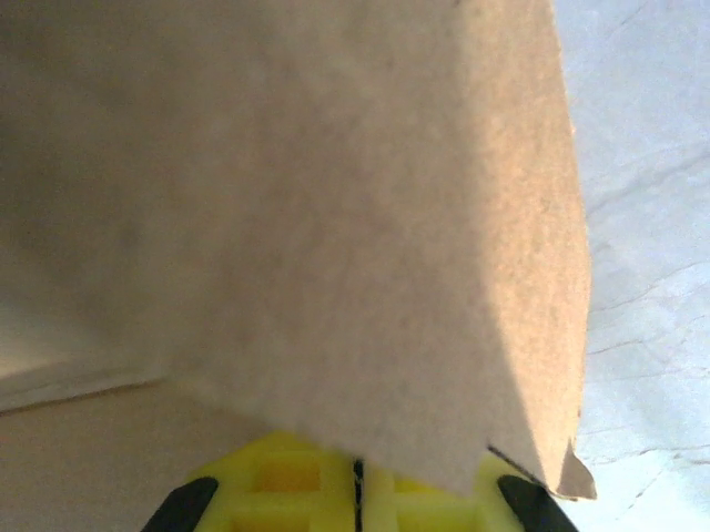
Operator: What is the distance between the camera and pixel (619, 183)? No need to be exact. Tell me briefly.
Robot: Close to 29 cm.
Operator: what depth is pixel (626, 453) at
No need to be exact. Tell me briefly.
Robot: Maybe 27 cm.
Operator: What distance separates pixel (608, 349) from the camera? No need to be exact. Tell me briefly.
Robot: Roughly 28 cm.
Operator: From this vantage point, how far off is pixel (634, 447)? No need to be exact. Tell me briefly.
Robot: That's 27 cm.
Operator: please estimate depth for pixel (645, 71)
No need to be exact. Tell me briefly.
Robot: Around 29 cm.
